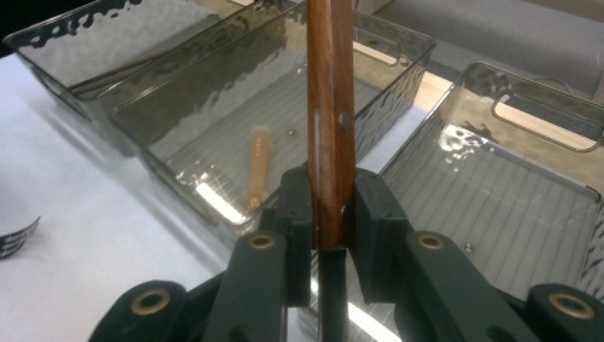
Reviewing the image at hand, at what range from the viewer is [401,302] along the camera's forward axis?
7.3 cm

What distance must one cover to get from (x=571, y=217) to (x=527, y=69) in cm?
157.7

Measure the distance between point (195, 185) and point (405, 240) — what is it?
0.816ft

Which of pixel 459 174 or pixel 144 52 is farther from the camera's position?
pixel 144 52

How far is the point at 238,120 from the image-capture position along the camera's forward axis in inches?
13.29

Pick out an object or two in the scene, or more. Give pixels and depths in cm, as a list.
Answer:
- wooden-handled utensil (329, 107): 9.1 cm

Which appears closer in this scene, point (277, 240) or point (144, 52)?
point (277, 240)

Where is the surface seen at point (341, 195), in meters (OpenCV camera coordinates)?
(0.011, 0.007, 0.090)

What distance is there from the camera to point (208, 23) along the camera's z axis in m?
0.462

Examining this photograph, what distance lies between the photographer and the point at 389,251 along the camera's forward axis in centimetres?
7.4

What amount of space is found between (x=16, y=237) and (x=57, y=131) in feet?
0.416

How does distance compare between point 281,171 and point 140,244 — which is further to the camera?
point 281,171

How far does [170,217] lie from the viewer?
0.270m

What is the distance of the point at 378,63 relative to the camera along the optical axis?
0.355m

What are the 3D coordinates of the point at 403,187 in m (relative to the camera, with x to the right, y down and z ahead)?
(0.094, 0.015, 0.284)

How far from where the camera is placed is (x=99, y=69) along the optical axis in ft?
1.266

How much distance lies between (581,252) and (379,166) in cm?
17.3

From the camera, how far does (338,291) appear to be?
87 mm
